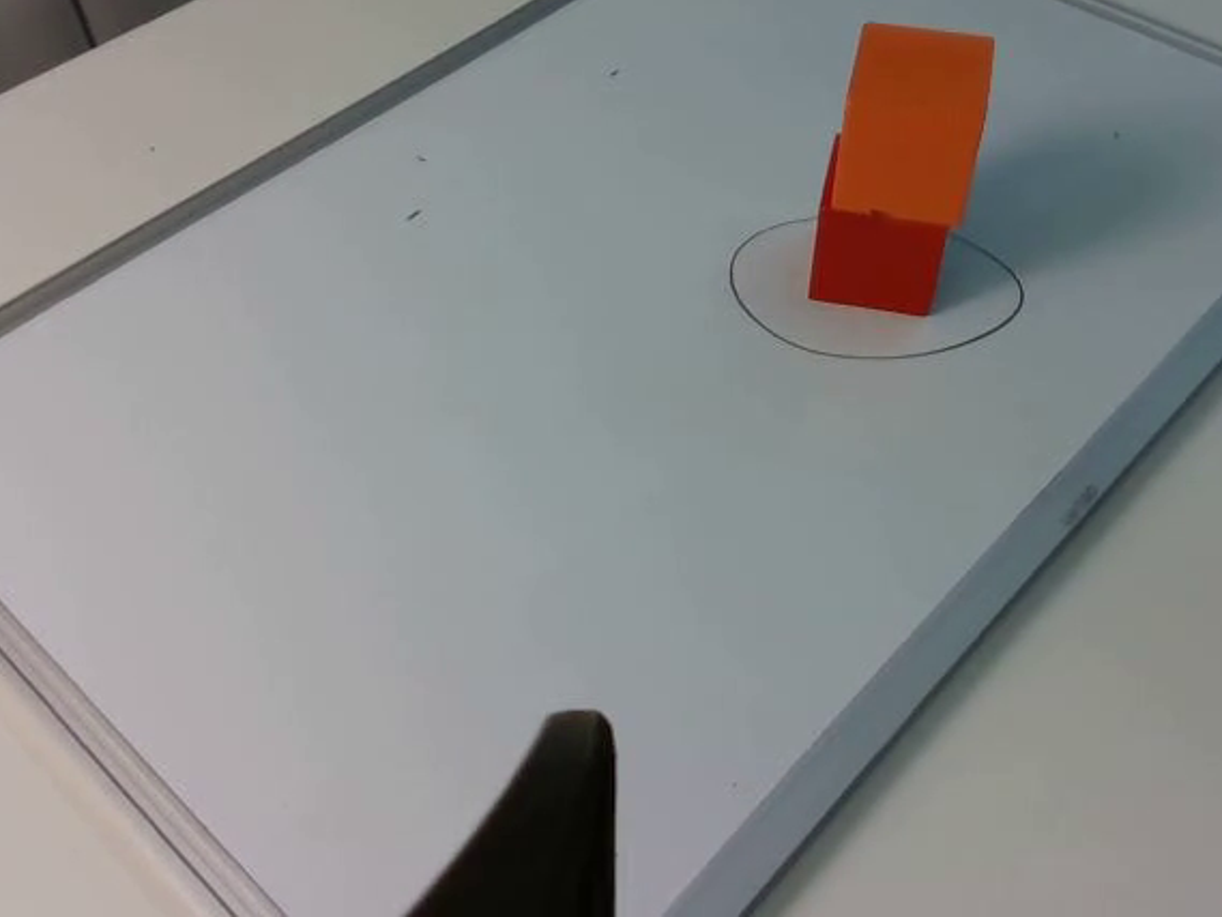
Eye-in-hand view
I'm curious how wide the orange cube @ <918, 121> is.

Approximately 51 millimeters

